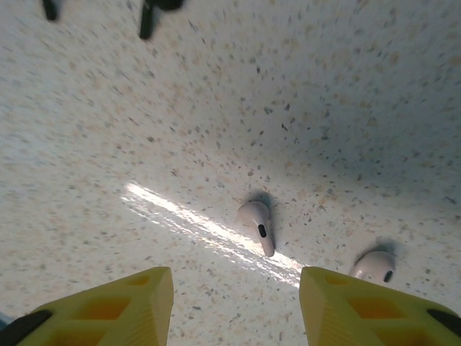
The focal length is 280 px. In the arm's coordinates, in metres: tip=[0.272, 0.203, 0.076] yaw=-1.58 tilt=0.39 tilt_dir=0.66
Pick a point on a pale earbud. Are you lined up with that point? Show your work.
Pale earbud: pixel (377, 264)
Where the gripper would land: (261, 227)
Error right in the image ~ 0.056 m
Error up in the image ~ -0.015 m
Image right, in the arm's axes = (cos(yaw), sin(yaw)) = (cos(-1.58), sin(-1.58)) = (-0.009, -1.000)
Image up, in the arm's axes = (-sin(yaw), cos(yaw)) = (1.000, -0.009)
Move = error right * image right + error up * image up = 0.056 * (-0.009, -1.000) + (-0.015) * (1.000, -0.009) = (-0.016, -0.056) m
Goal = tip + move = (0.272, 0.203) + (-0.016, -0.056) = (0.256, 0.147) m
Length of the move = sqrt((-0.016)**2 + (-0.056)**2) = 0.058 m
Lined up (within 0.02 m)? 0.058 >= 0.02, so no
